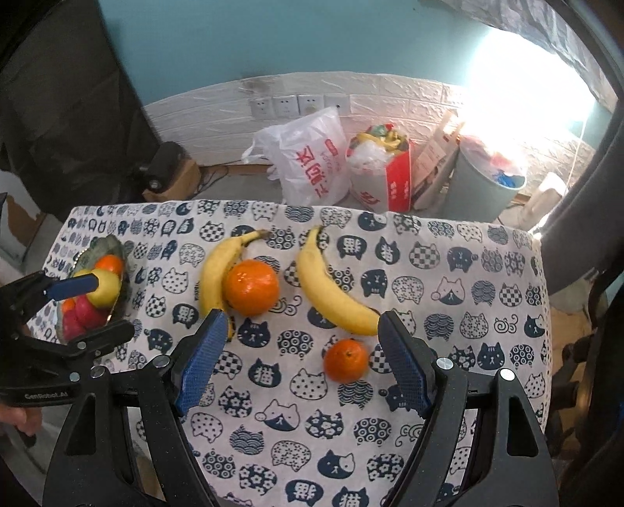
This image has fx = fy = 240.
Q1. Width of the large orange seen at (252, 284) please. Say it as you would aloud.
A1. sixty-five millimetres

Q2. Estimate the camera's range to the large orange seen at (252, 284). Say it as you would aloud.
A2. two hundred fifty-five millimetres

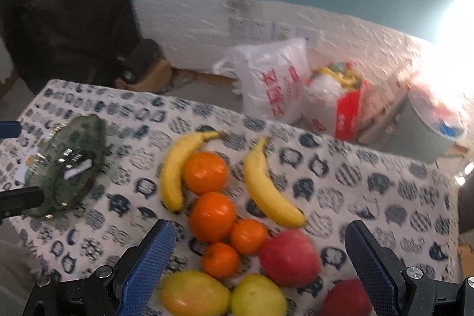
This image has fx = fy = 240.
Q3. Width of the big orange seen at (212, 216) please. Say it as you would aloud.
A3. fifty-five millimetres

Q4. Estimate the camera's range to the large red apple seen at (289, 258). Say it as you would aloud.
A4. two hundred forty-seven millimetres

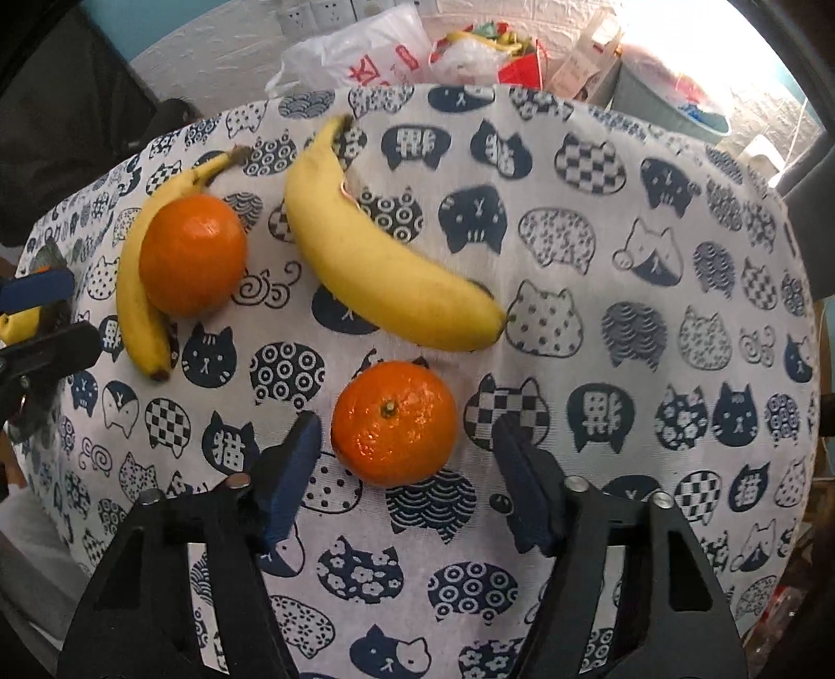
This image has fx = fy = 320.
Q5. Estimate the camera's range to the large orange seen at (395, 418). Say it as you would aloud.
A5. ninety-nine millimetres

